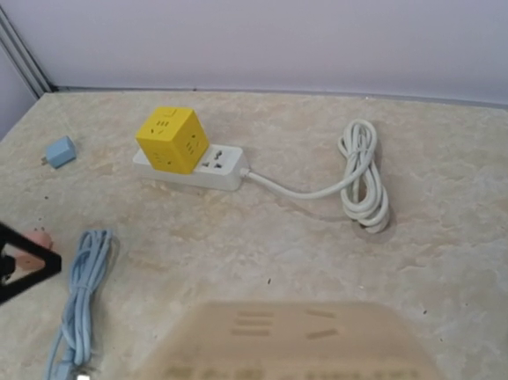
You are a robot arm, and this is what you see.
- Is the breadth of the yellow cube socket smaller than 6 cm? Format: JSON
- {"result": false}
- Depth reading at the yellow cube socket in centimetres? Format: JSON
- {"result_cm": 51.0}
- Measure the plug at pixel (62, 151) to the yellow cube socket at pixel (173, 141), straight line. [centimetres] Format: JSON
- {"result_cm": 27.5}
